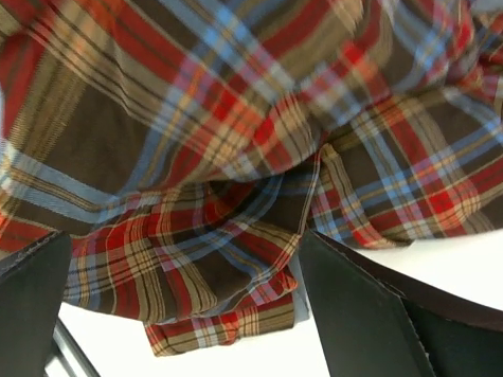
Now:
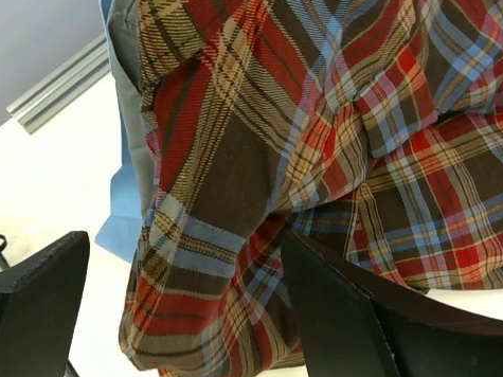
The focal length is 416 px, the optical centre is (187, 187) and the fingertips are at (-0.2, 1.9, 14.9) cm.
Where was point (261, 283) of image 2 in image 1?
[202, 242]
